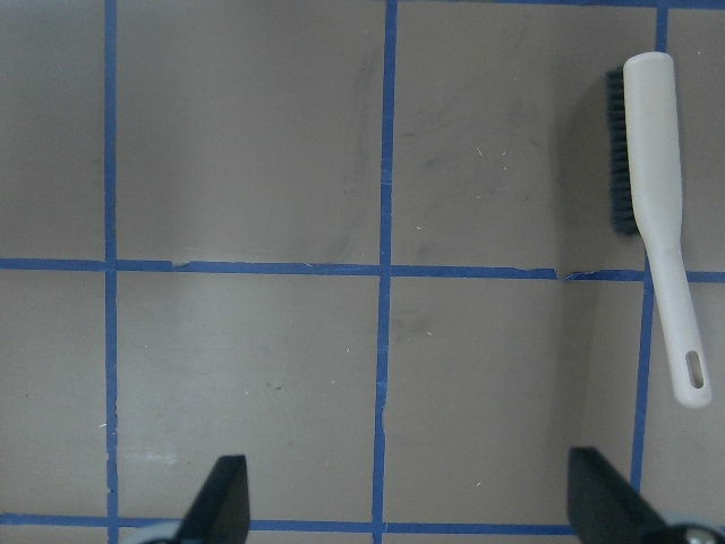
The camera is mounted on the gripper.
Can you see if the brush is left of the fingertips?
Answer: No
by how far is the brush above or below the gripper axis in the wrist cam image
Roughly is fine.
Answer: 9 cm up in the tool frame.
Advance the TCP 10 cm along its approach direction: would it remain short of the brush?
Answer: Yes
